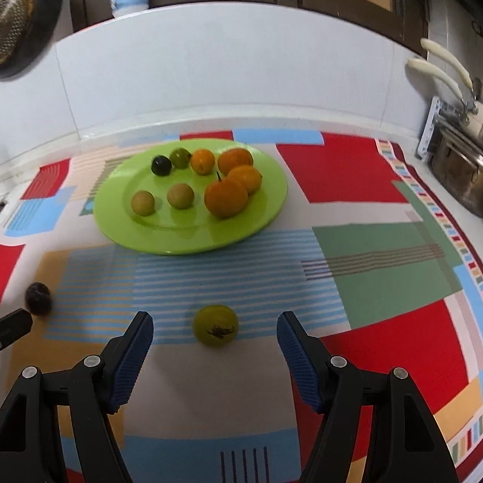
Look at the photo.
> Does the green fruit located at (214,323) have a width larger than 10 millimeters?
Yes.
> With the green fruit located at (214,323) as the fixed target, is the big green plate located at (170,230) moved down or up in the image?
down
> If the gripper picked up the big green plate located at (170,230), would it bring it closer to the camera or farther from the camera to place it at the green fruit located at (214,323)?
closer
